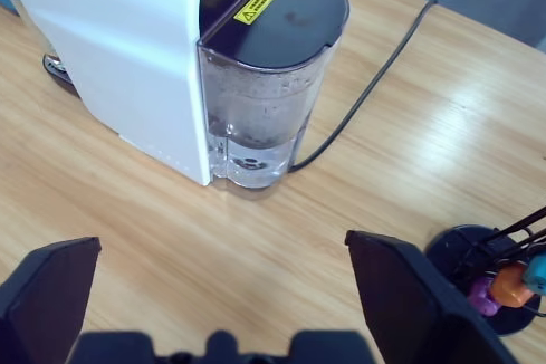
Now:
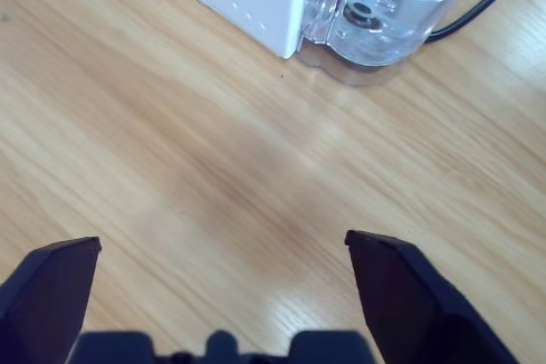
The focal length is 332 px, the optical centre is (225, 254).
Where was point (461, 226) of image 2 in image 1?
[334, 282]
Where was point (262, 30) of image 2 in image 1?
[188, 170]
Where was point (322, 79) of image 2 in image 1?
[230, 197]
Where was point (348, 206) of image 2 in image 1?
[257, 275]
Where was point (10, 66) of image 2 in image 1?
[9, 197]
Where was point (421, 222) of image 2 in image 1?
[307, 282]
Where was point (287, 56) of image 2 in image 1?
[205, 184]
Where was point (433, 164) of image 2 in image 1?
[309, 244]
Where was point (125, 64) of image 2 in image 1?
[96, 193]
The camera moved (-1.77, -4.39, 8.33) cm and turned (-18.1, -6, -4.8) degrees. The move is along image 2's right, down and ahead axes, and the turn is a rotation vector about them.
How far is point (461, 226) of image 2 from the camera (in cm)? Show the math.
In image 1: (334, 282)
Lens distortion: small
With the camera's turn undone = (334, 282) rotated by (18.1, 6, 4.8) degrees = (378, 186)
Parallax in x = 378 - 461 = -83 px
Pixels from centre = 378 - 225 = 153 px
Depth = (focal length * move right - pixels from centre * move ahead) / parallax = (332 * (-1.77) - 153 * 8.33) / (-83) = (-587.64 - 1274.49) / (-83) = -1862.13 / (-83) = 22.4 cm
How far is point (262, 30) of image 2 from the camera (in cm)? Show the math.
In image 1: (188, 170)
Lens distortion: small
With the camera's turn undone = (188, 170) rotated by (18.1, 6, 4.8) degrees = (233, 43)
Parallax in x = 233 - 262 = -29 px
Pixels from centre = 233 - 225 = 8 px
Depth = (focal length * move right - pixels from centre * move ahead) / parallax = (332 * (-1.77) - 8 * 8.33) / (-29) = (-587.64 - 66.64) / (-29) = -654.28 / (-29) = 22.6 cm
